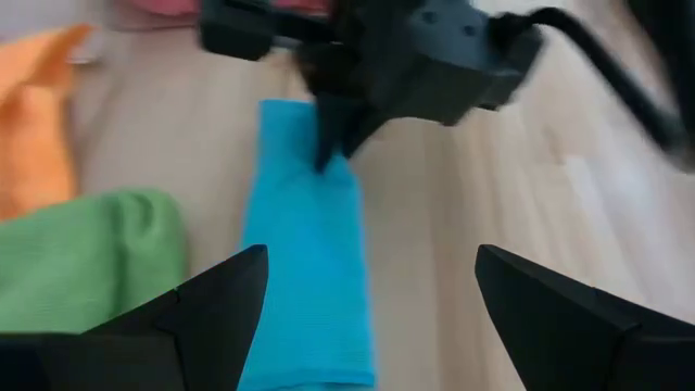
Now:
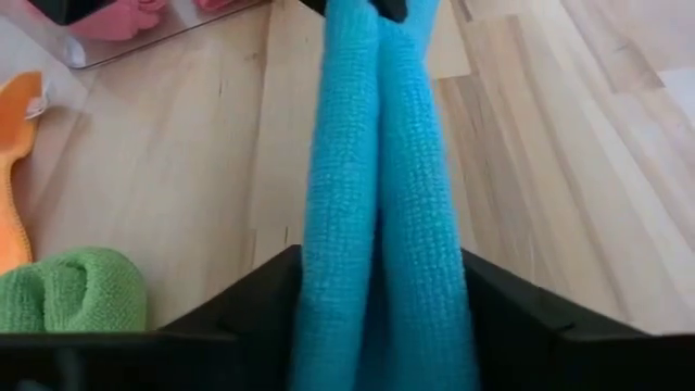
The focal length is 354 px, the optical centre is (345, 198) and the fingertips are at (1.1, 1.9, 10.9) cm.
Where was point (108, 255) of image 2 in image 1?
[167, 198]
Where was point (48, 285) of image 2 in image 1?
[126, 212]
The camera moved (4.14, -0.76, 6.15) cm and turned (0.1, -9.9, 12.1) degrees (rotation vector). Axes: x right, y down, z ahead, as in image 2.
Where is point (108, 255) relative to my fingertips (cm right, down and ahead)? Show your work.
Match in image 1: (167, 198)
Lens distortion: small
Corrected for the turn = (167, 198) rotated by (-0.1, 9.9, -12.1) degrees = (241, 227)
Shift in x = 241 − 108 = 133 px
Pixels from centre = 241 − 345 = -104 px
Depth = (focal length × move right − pixels from centre × move ahead) ÷ shift = (354 × 4.14 − (-104) × 6.15) ÷ 133 = (1465.56 − (-639.6)) ÷ 133 = 2105.16 ÷ 133 = 15.8 cm
Right of the camera ≈ -10.7 cm
Down from the camera ≈ 2.6 cm
From the fingertips = (right, down, depth) − fingertips = (-10.7, 2.6, 15.8) − (1.1, 1.9, 10.9) = (-11.8, 0.7, 4.9) cm
Between the fingers? no
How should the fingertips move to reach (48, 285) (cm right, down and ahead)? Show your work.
Match in image 1: (126, 212)
Lens distortion: small
Corrected for the turn = (126, 212) rotated by (-0.1, 9.9, -12.1) degrees = (210, 247)
Shift in x = 210 − 48 = 162 px
Pixels from centre = 210 − 345 = -135 px
Depth = (focal length × move right − pixels from centre × move ahead) ÷ shift = (354 × 4.14 − (-135) × 6.15) ÷ 162 = (1465.56 − (-830.25)) ÷ 162 = 2295.81 ÷ 162 = 14.2 cm
Right of the camera ≈ -12.1 cm
Down from the camera ≈ 3.5 cm
From the fingertips = (right, down, depth) − fingertips = (-12.1, 3.5, 14.2) − (1.1, 1.9, 10.9) = (-13.2, 1.6, 3.3) cm
Between the fingers? no
